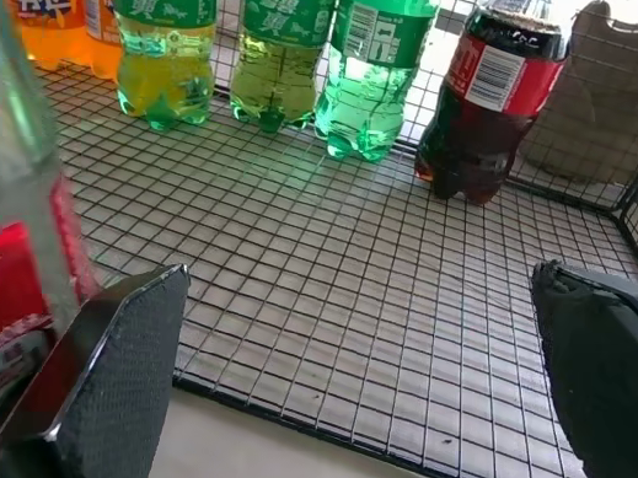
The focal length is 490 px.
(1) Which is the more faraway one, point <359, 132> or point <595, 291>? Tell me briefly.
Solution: As for point <359, 132> and point <595, 291>, the farther away is point <359, 132>.
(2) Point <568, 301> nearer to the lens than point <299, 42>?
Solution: yes
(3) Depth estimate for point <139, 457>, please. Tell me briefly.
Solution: The depth of point <139, 457> is 7.5 cm.
